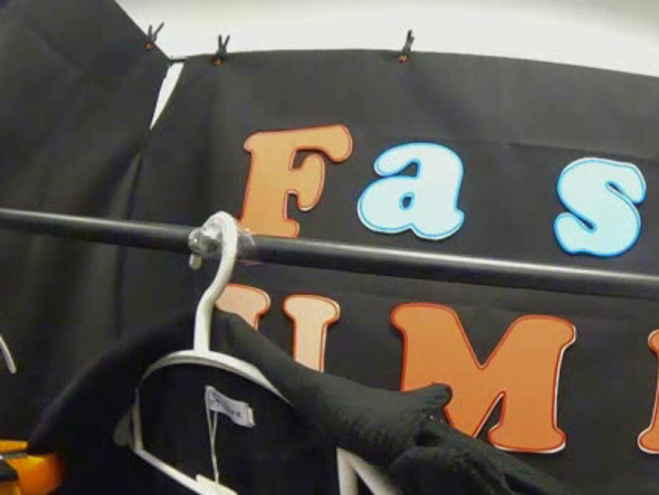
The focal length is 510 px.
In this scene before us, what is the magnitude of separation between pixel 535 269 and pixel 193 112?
139.4 centimetres

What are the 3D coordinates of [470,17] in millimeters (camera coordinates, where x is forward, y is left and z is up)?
(2015, -526, 1193)

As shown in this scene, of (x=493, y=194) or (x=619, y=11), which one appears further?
(x=619, y=11)

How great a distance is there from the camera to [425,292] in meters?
1.016

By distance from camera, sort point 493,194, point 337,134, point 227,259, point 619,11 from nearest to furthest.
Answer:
point 227,259
point 493,194
point 337,134
point 619,11

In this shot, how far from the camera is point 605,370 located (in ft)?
2.804

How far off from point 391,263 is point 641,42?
2.328 metres

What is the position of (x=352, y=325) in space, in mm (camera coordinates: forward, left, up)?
(1046, -45, -181)

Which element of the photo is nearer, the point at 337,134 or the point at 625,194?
the point at 625,194

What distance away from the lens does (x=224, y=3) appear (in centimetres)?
208.2

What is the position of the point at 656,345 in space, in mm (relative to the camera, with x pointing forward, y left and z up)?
(838, -656, -234)

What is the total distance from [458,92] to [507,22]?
1.114 m

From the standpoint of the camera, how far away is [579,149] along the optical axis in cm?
106.2

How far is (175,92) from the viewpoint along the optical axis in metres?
1.527

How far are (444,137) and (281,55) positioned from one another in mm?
650

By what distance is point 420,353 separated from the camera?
97.5 cm

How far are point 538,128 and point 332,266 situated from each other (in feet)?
3.287

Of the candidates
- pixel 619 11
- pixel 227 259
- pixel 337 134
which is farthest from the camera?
pixel 619 11

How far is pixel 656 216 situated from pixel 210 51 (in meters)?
1.508

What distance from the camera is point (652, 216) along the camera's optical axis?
0.943 metres

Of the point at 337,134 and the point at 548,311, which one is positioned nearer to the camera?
the point at 548,311

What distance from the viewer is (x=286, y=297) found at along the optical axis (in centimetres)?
112.7

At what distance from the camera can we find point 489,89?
3.968 feet
